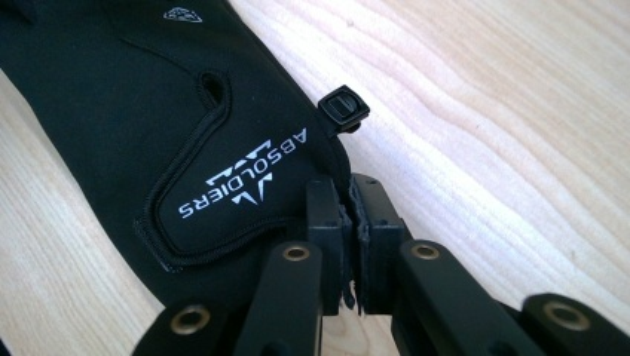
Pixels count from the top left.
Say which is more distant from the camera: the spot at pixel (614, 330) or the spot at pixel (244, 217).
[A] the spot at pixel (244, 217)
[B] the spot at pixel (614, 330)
A

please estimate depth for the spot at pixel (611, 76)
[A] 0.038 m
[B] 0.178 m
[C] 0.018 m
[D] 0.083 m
B

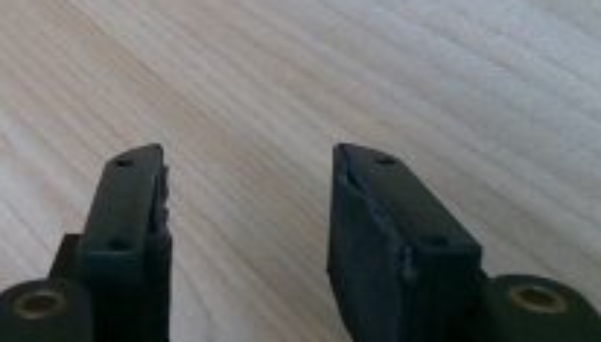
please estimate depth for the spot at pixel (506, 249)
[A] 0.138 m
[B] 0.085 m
A

